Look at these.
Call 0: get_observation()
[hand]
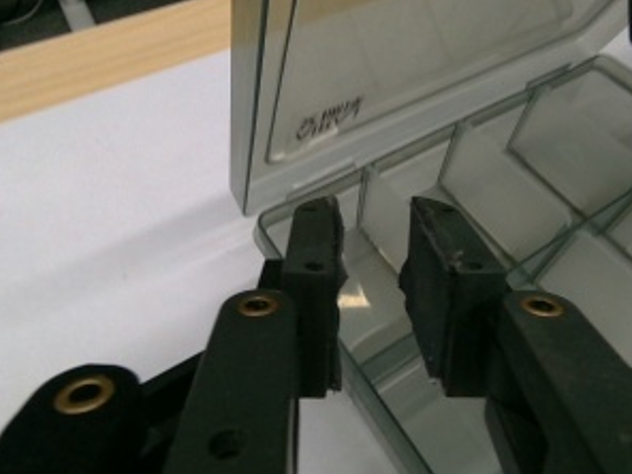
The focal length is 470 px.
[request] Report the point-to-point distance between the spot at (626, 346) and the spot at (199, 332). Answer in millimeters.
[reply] That's roughly 165 mm.
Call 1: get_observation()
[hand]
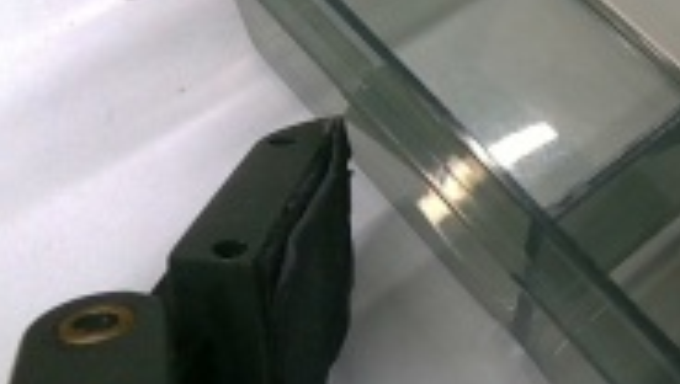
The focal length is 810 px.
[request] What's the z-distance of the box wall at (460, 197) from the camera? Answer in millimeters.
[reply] It's roughly 75 mm from the lens.
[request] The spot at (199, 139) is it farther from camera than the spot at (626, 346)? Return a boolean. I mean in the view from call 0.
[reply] true
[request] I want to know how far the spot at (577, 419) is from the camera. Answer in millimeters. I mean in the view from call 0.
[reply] The depth is 51 mm.
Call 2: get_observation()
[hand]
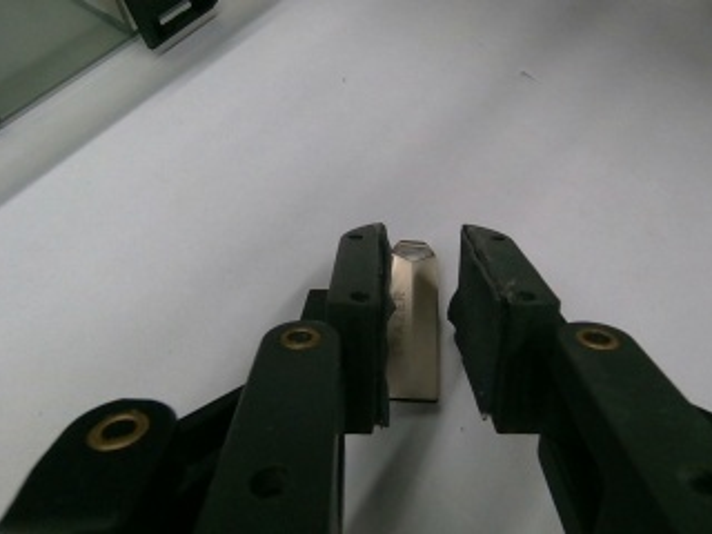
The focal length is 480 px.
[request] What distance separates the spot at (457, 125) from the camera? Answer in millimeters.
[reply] That's 144 mm.
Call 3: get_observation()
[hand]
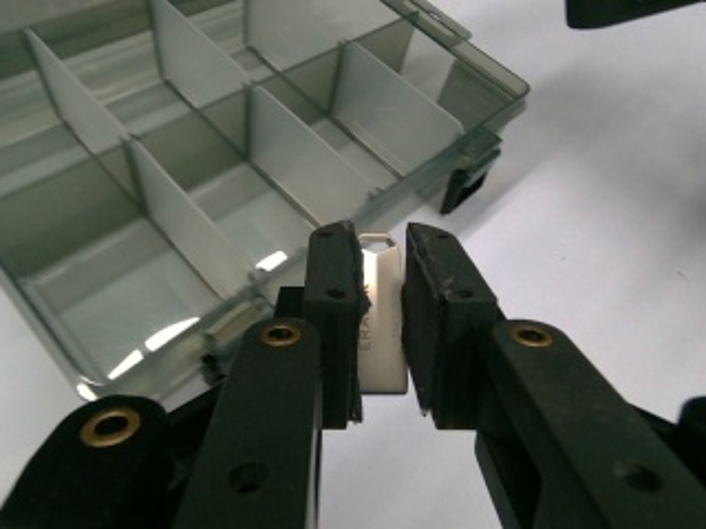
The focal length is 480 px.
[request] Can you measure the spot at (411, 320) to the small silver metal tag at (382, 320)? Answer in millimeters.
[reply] They're about 7 mm apart.
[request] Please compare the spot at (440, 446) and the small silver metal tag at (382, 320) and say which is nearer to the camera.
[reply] The small silver metal tag at (382, 320).
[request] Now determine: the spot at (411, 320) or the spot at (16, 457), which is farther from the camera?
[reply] Looks like the spot at (16, 457).
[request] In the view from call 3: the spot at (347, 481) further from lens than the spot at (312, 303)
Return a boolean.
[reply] true
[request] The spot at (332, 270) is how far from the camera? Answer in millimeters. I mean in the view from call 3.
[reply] It's roughly 83 mm from the lens.
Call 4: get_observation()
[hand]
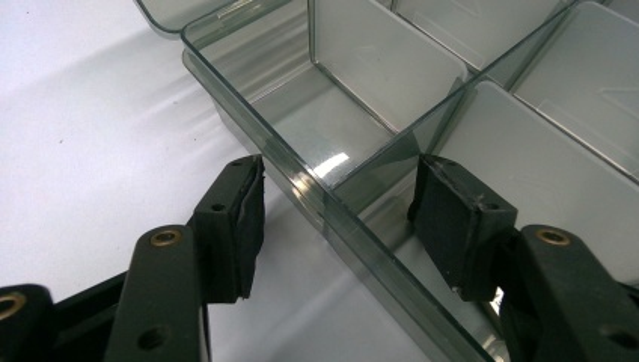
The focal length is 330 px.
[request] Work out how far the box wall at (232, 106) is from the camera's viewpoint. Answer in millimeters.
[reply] Roughly 84 mm.
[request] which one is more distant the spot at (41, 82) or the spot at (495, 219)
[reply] The spot at (41, 82) is the more distant one.
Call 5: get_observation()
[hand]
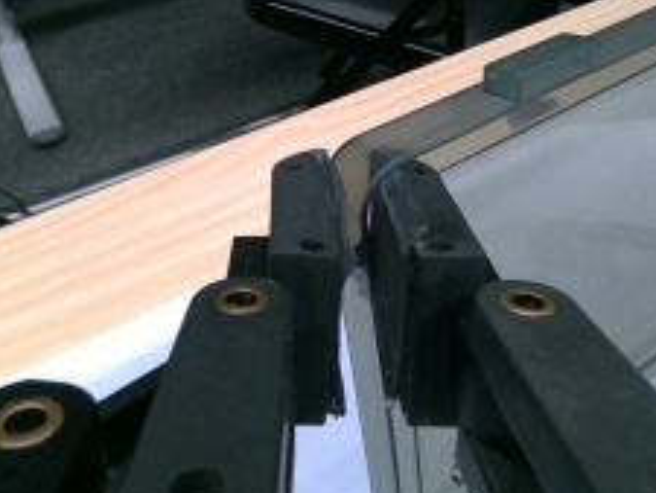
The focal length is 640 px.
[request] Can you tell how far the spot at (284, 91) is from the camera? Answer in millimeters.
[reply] That's 1399 mm.
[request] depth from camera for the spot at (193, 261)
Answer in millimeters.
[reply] Around 309 mm.
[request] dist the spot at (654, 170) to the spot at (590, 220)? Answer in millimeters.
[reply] It's about 26 mm.
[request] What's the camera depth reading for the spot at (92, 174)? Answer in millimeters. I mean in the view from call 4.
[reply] Its depth is about 118 mm.
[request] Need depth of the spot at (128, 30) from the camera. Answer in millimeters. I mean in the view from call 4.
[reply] Estimated at 153 mm.
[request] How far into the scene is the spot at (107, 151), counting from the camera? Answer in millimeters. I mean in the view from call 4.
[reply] Somewhere near 123 mm.
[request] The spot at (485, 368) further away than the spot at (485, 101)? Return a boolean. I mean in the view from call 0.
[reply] false
